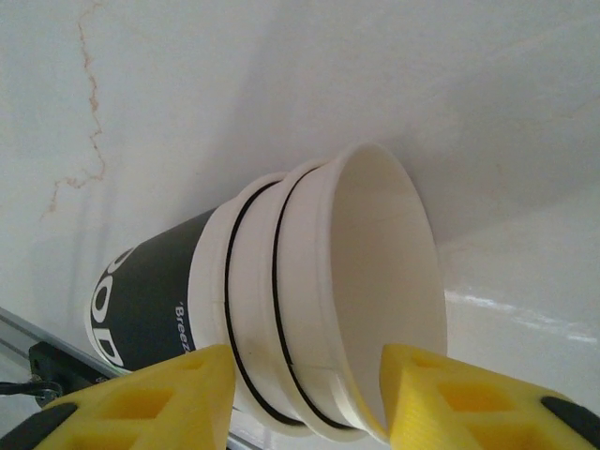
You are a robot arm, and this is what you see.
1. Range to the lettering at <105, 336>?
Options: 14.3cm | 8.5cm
14.3cm
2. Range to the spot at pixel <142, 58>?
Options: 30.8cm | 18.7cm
18.7cm
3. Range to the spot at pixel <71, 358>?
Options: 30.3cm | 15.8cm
30.3cm
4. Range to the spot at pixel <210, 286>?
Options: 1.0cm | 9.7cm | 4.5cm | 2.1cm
9.7cm
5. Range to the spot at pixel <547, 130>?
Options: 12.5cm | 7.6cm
12.5cm
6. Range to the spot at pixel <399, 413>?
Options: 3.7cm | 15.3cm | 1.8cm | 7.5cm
7.5cm
